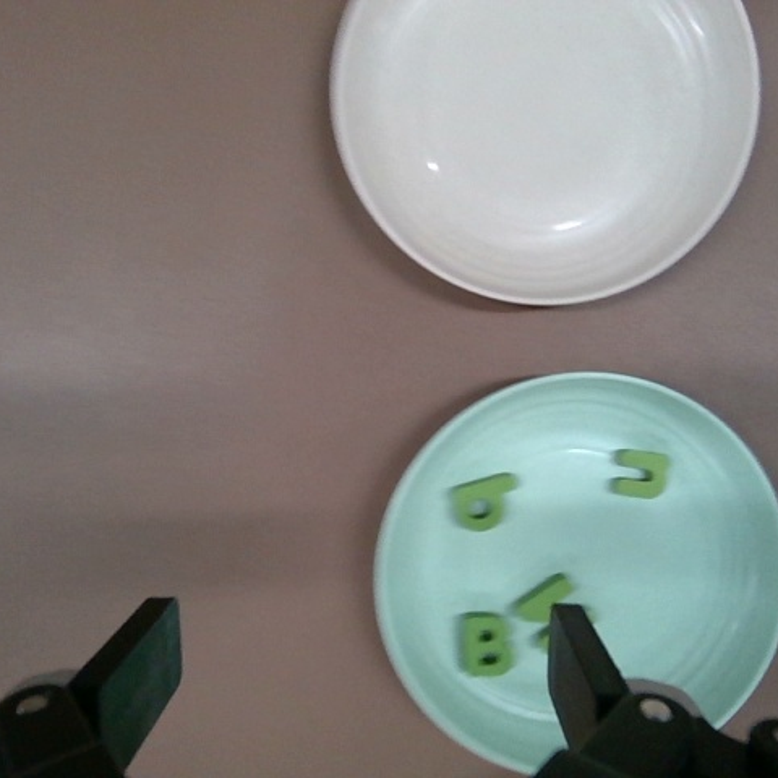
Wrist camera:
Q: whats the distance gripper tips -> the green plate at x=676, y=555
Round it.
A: around 8 in
